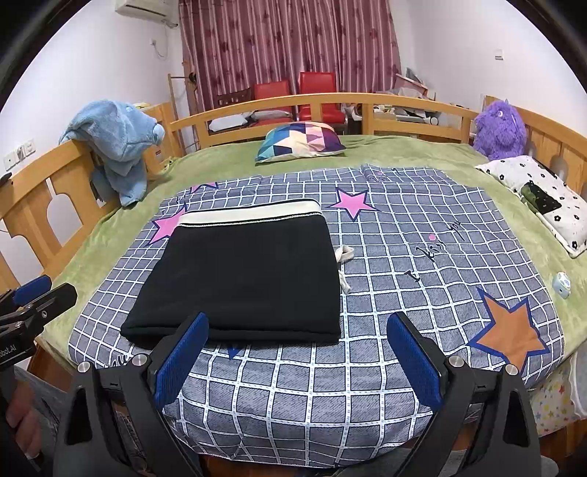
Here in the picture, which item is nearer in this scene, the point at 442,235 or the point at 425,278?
the point at 425,278

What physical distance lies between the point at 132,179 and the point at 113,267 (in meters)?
0.506

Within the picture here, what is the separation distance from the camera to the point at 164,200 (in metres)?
0.652

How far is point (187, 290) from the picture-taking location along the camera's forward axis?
313 mm

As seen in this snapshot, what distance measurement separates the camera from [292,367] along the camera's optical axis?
0.822ft

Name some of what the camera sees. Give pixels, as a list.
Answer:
- drawstring (345, 285)

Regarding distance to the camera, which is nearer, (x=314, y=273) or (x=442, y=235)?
(x=314, y=273)

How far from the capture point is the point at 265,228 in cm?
38.8

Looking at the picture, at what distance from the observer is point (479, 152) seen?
910mm

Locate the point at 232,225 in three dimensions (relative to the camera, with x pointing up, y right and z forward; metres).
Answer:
(0.047, -0.120, 0.407)

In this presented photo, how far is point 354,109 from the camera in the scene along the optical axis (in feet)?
5.554

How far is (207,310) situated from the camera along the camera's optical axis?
0.919 ft

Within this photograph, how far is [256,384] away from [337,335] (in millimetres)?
118

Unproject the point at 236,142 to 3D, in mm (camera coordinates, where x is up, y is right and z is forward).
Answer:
(616, -349, 1164)

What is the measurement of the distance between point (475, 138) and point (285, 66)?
6.326ft

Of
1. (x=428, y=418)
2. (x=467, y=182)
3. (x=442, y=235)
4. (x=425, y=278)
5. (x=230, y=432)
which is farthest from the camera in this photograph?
(x=467, y=182)

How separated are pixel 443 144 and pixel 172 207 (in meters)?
1.348

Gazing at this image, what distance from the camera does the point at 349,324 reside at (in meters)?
0.293
